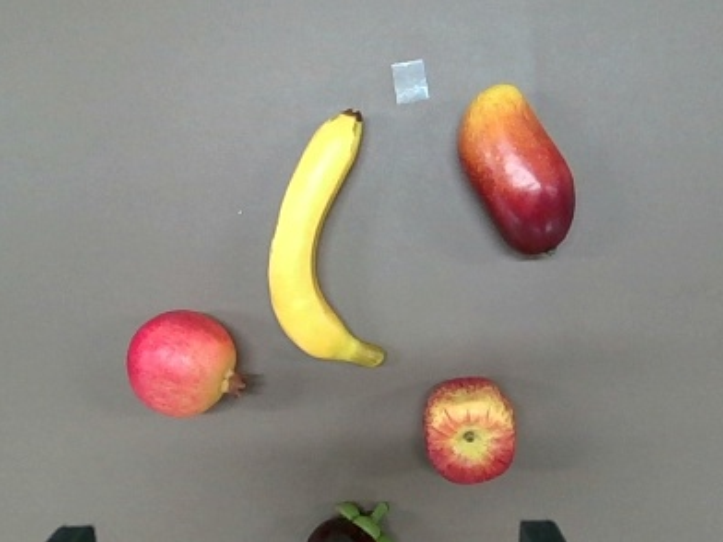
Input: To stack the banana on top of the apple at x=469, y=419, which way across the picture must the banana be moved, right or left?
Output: right
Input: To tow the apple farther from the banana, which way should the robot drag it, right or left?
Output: right
